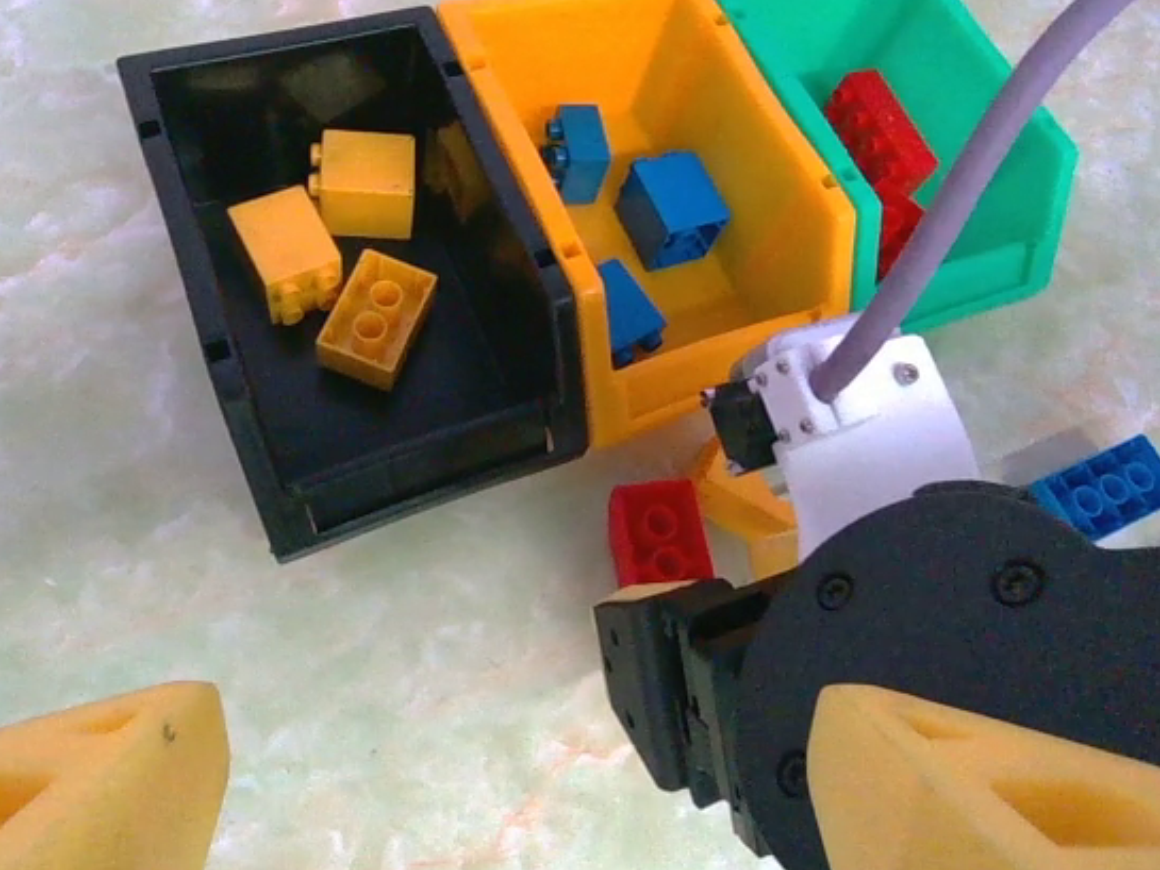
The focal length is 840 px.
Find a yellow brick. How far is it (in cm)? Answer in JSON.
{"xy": [365, 169], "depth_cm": 34.5}
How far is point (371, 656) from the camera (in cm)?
30.2
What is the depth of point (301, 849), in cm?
27.4
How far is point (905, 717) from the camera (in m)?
0.081
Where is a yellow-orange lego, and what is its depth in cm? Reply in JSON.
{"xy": [377, 315], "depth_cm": 33.0}
